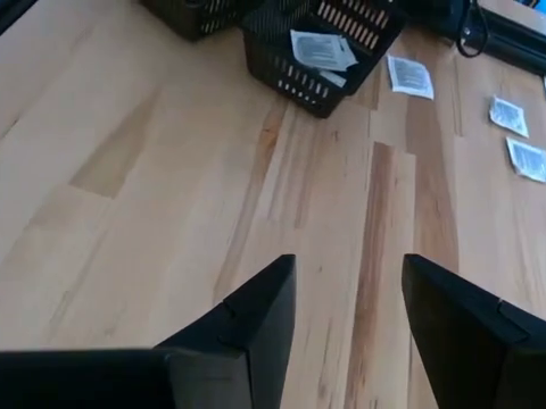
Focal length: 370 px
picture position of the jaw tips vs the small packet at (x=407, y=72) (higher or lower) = lower
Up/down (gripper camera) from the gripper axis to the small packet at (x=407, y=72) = up
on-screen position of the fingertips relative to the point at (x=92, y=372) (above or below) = above
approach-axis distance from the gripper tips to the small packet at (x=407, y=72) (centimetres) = 34.8
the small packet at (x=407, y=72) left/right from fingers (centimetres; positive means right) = 8.8
